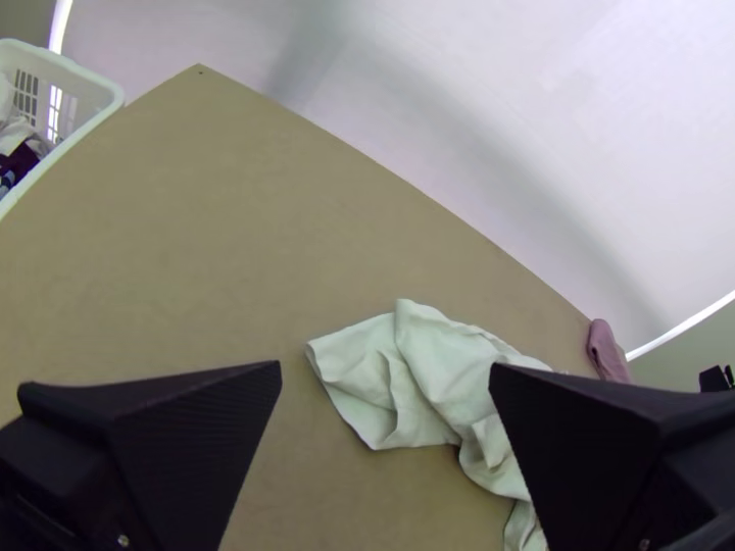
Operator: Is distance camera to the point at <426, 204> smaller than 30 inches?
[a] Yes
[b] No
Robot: [a]
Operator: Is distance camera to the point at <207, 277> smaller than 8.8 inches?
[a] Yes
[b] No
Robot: [b]
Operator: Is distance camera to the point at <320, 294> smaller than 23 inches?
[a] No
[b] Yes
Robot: [b]
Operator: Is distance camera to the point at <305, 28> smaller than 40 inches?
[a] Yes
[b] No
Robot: [a]
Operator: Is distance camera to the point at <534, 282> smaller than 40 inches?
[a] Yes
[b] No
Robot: [a]
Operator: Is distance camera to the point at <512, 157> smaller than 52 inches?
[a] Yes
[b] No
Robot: [a]
